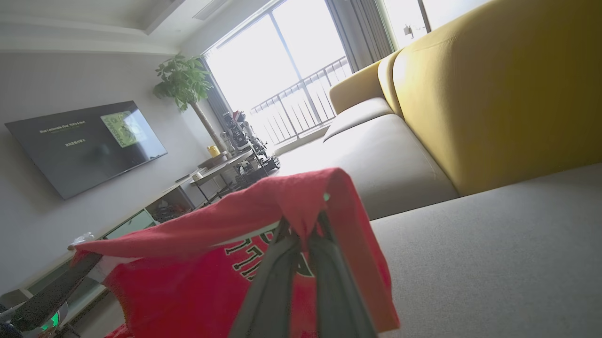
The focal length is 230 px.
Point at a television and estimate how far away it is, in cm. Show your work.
Position in the image: (84, 145)
Edge pixels: (73, 110), (106, 181)
Size in the image = sqrt((106 - 73)**2 + (181 - 110)**2) = 78 px
True size ~ 73.9 cm
Distance = focal length * true size / size in the image = 230 * 73.9 / 78 = 217.9 cm
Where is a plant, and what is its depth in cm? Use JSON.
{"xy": [180, 80], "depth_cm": 320.1}
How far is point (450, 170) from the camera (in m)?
0.62
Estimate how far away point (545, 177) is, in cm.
40.6
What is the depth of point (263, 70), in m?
3.94
